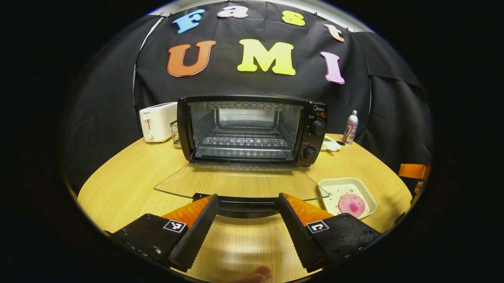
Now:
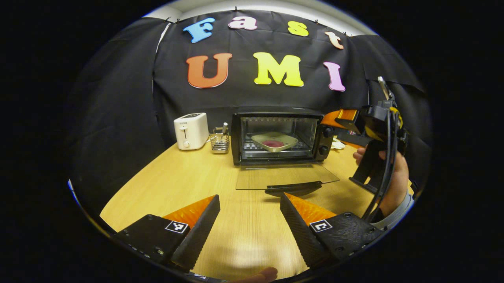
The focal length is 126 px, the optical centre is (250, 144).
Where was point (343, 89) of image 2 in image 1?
[342, 81]
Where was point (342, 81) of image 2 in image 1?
[342, 73]
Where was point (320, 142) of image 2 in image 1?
[304, 140]
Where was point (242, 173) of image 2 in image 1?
[193, 175]
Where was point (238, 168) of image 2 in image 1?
[191, 168]
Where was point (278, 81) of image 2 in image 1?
[264, 69]
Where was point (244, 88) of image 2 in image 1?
[226, 76]
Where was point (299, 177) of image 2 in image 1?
[268, 187]
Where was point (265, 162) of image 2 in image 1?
[225, 164]
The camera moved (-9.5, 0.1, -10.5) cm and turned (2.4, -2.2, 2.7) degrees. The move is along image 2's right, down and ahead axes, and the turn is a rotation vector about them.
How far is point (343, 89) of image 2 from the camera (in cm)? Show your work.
Same point in image 1: (342, 81)
Lens distortion: too large to triangulate
Depth ≈ 67.7 cm
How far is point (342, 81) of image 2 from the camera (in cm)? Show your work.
Same point in image 1: (342, 73)
Lens distortion: too large to triangulate
Depth ≈ 65.5 cm
